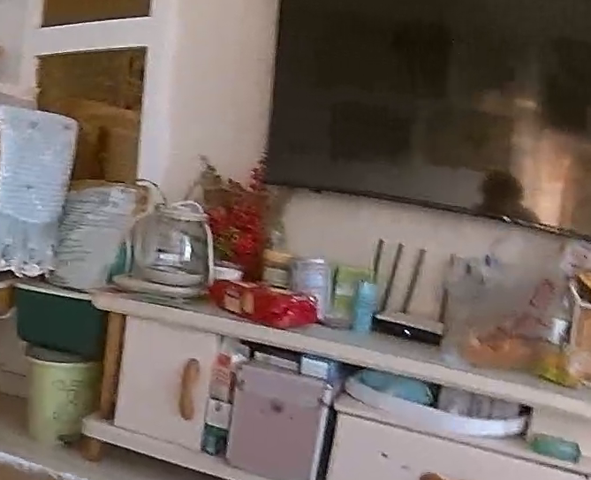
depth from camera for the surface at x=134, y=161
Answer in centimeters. Somewhere near 164.6 cm.
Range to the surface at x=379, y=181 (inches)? 56.2 in, roughly.
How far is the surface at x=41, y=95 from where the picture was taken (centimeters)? It's 172.8 cm away.
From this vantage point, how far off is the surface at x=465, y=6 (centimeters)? About 136.7 cm.
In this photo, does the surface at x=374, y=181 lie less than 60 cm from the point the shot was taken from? No
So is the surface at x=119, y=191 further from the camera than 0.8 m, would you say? Yes
